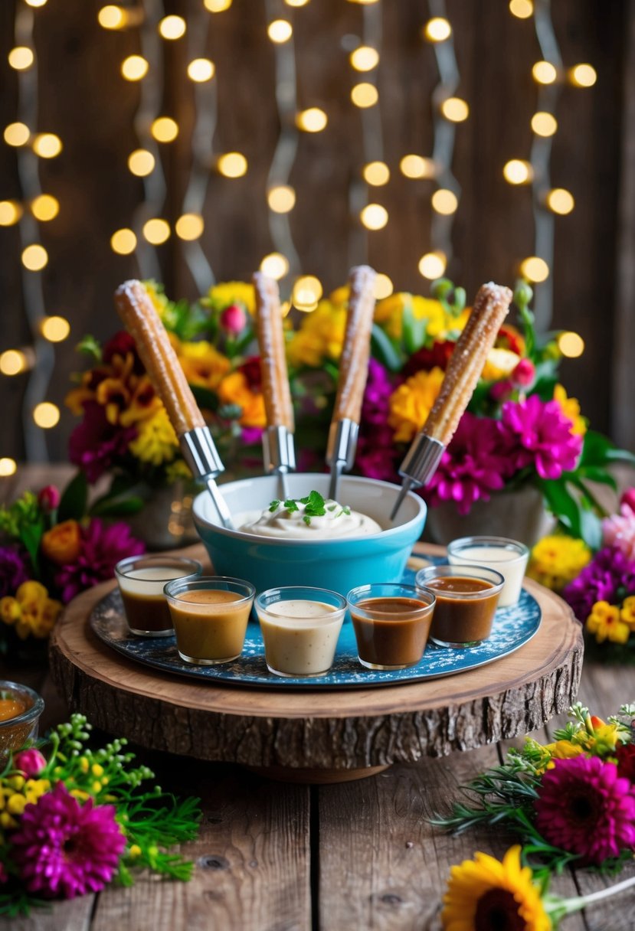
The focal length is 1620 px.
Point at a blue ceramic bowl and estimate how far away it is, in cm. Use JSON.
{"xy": [311, 554], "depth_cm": 115.7}
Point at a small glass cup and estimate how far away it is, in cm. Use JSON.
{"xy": [300, 628], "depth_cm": 109.0}
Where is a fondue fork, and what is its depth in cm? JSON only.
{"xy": [172, 388], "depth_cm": 123.1}
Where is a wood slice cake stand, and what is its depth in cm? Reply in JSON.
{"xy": [319, 714], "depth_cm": 105.4}
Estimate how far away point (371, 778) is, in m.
1.163
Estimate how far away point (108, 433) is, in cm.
147.3
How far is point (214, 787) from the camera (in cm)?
114.7
